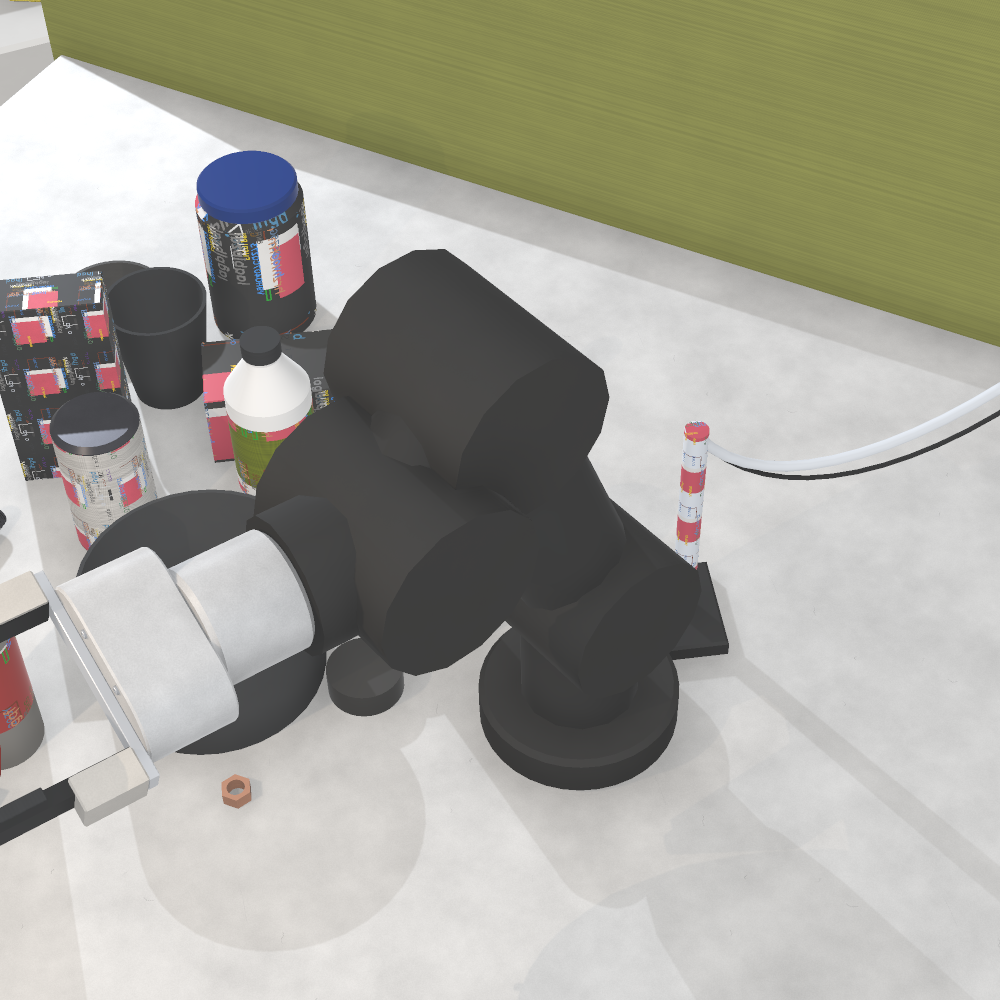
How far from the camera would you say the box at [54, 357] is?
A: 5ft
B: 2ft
A: 5ft
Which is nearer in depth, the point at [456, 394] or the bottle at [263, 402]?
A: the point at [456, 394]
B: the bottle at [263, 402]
A: the point at [456, 394]
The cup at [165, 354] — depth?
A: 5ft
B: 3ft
A: 5ft
